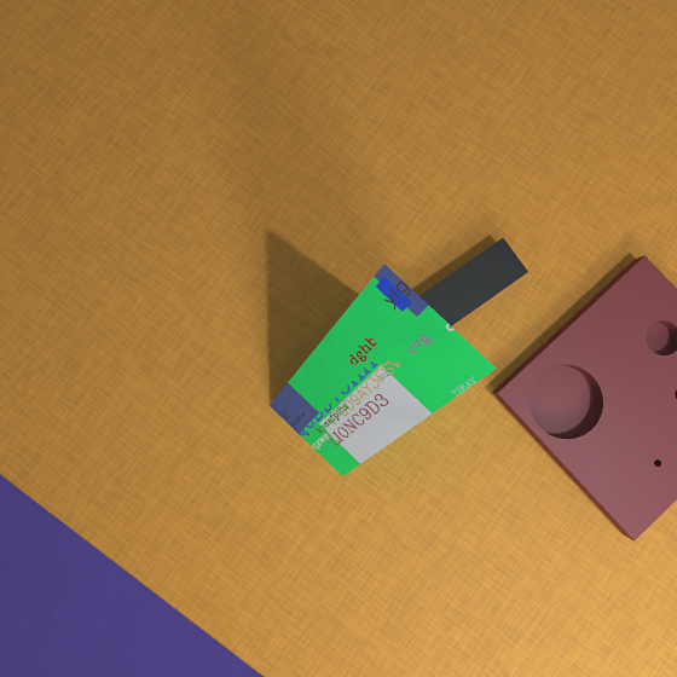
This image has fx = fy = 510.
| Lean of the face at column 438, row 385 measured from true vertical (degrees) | 39 |
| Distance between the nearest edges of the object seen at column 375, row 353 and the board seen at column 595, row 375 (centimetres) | 3.6 |
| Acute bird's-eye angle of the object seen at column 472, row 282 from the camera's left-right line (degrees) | 35 |
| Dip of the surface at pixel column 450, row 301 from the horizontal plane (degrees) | 0 |
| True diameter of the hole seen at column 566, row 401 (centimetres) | 4.8 |
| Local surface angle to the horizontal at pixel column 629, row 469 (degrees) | 0 |
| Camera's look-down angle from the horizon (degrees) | 86 |
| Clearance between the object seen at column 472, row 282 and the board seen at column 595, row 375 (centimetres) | 4.4 |
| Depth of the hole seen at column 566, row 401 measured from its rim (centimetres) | 1.1 |
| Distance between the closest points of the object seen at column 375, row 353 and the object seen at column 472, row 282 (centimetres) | 1.1 |
